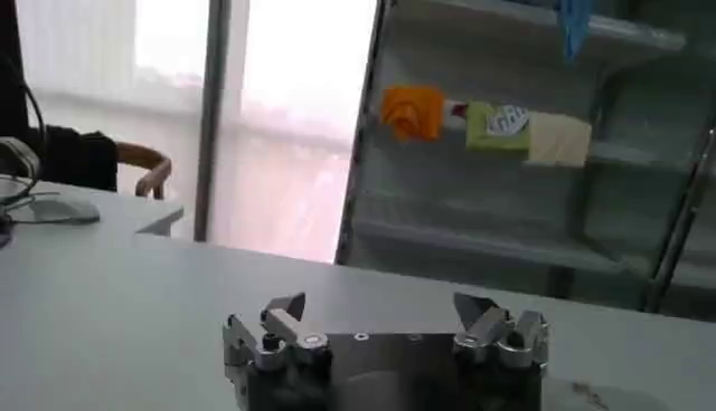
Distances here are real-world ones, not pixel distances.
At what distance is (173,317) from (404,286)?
1.110 ft

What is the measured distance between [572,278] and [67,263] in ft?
5.479

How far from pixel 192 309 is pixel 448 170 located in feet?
4.086

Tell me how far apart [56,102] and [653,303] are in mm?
2529

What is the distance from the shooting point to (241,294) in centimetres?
49.2

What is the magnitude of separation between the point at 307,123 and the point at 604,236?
1.354 m

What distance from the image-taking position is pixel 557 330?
1.778 ft

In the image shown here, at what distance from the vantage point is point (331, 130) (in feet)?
5.474

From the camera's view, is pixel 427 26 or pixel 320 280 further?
pixel 427 26

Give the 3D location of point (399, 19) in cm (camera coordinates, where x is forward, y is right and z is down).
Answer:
(132.4, 14.7, -68.8)

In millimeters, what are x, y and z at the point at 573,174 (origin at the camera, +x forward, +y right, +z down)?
(1518, 886, -146)

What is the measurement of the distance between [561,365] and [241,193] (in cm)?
158.2

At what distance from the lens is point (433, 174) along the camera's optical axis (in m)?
1.516

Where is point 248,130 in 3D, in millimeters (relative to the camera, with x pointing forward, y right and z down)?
(1712, -512, -372)

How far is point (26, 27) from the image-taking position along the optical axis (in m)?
1.655

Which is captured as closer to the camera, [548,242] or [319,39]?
[548,242]

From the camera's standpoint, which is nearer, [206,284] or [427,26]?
[206,284]

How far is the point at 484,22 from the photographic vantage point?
1.179 meters

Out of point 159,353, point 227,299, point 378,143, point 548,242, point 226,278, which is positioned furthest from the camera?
point 378,143

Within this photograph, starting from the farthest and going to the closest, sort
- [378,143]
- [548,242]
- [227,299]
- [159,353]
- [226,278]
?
1. [378,143]
2. [548,242]
3. [226,278]
4. [227,299]
5. [159,353]

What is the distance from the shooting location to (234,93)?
168.5 centimetres

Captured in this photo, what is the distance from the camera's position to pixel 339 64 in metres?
1.608

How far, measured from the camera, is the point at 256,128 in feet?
5.603
